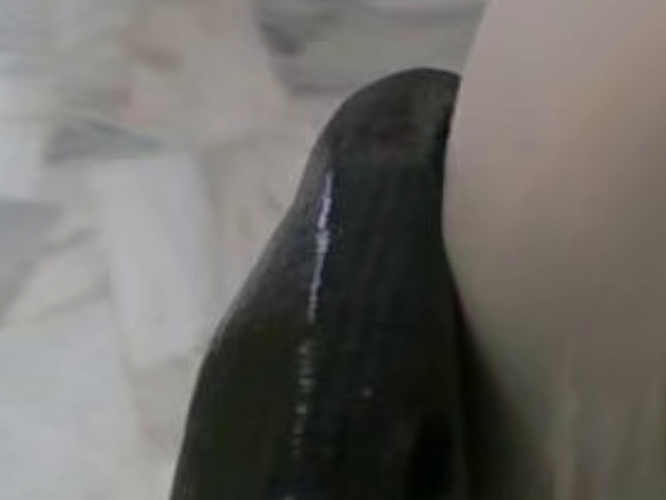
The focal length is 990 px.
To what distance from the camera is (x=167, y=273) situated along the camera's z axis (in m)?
1.135

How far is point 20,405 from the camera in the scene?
1.016m

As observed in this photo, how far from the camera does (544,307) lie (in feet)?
0.199

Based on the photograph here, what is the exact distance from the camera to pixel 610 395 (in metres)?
0.064

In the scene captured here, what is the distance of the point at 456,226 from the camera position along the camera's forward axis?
0.204 ft

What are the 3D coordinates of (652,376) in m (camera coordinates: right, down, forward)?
(0.020, 0.008, 0.063)

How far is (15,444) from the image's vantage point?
986mm

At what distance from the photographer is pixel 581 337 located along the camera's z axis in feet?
0.201

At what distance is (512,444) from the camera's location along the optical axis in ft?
0.232

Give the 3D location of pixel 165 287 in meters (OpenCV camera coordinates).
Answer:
(-0.181, 0.038, 1.119)

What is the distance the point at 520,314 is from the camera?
0.202 ft

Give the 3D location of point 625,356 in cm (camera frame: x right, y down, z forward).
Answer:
(1.8, 0.7, 6.2)
